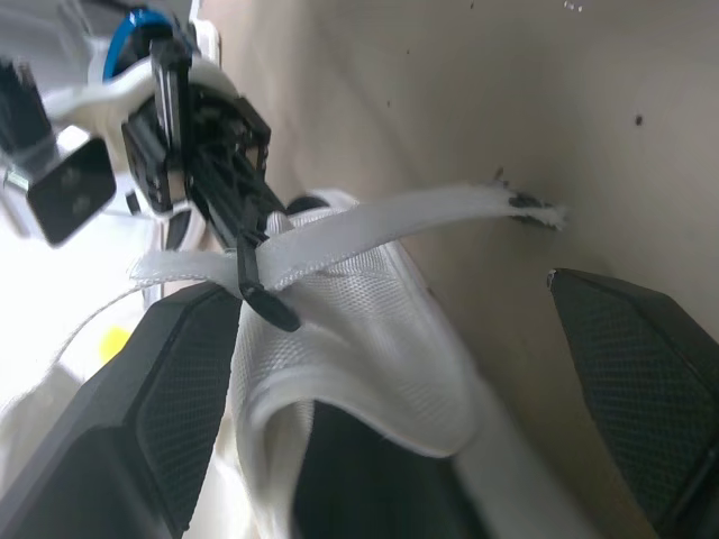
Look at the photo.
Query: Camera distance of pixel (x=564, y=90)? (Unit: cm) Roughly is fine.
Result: ~10 centimetres
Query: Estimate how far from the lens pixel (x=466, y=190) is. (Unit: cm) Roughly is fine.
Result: ~11 centimetres
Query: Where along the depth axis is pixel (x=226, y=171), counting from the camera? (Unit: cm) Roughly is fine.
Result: ~19 centimetres
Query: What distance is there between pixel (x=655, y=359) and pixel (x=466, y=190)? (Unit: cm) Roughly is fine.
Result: ~5 centimetres
